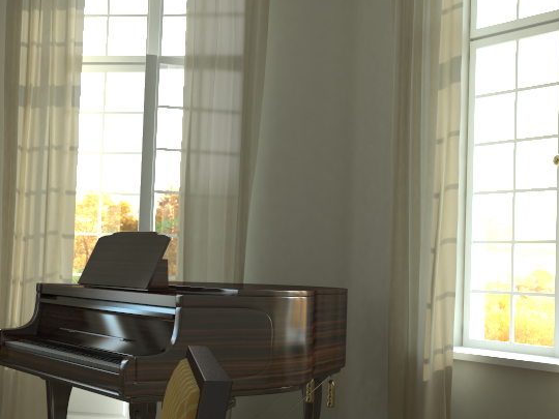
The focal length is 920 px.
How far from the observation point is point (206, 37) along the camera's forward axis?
595 cm

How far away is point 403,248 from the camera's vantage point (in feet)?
17.2

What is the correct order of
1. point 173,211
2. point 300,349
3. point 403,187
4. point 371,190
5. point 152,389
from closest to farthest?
point 152,389
point 300,349
point 403,187
point 371,190
point 173,211

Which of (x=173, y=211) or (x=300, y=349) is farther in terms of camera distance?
(x=173, y=211)

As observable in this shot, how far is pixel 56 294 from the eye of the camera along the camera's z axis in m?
4.73

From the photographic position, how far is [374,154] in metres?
5.75

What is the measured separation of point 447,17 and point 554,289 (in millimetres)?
1589

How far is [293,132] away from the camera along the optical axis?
601cm

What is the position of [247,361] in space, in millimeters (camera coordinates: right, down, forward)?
(-136, 654, 3932)

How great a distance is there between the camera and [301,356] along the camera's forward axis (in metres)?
4.19

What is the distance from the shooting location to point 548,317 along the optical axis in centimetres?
504

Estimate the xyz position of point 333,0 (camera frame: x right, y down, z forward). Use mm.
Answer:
(354, -1367, 6040)

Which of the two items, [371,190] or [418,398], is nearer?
[418,398]

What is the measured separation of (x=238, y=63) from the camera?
19.4ft

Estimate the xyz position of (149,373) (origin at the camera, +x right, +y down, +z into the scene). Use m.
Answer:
(-0.52, 0.66, 3.64)

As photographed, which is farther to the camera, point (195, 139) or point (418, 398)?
point (195, 139)

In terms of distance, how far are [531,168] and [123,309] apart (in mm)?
2473

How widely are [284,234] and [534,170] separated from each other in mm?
1649

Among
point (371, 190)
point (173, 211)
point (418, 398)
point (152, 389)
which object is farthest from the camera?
point (173, 211)

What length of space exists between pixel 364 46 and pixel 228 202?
1.33 meters

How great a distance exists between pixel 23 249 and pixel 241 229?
1460 mm

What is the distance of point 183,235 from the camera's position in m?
5.79

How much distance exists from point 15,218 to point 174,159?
1.13m
